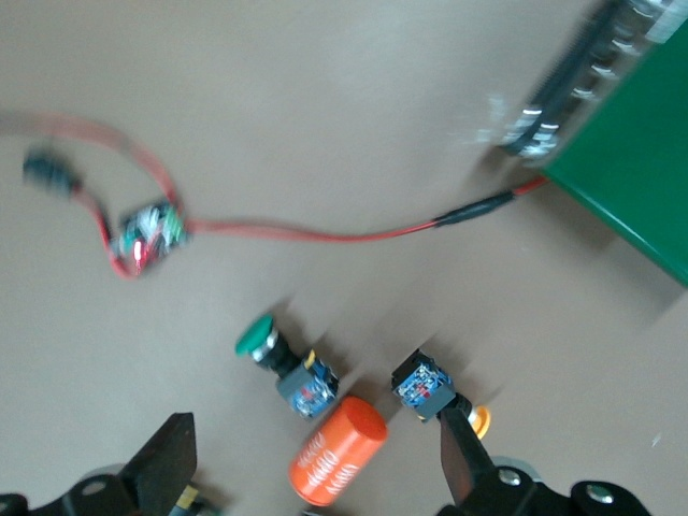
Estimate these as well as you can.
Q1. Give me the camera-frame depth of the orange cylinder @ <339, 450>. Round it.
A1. Depth: 13 in.

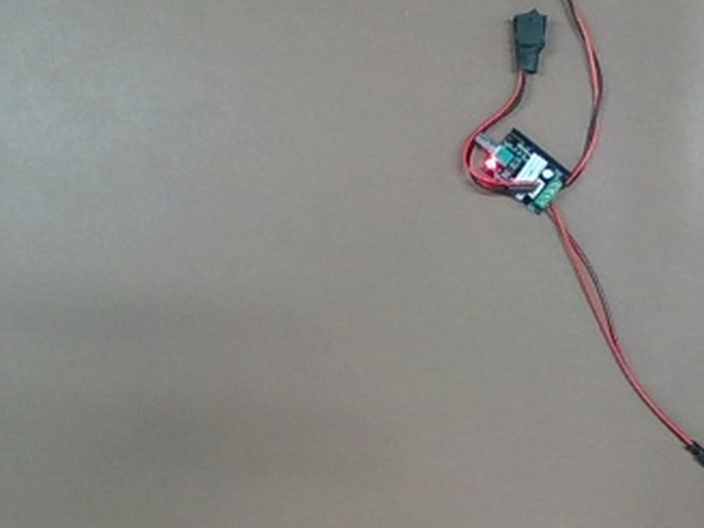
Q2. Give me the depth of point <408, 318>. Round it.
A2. Depth: 22 in.

